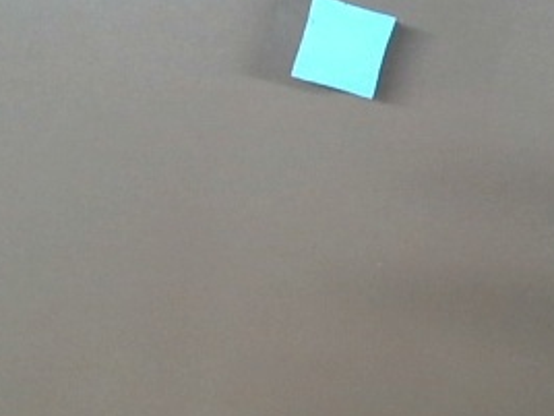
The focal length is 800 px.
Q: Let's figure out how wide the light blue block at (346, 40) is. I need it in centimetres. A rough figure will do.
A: 6
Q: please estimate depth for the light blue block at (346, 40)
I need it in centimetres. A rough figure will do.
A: 56
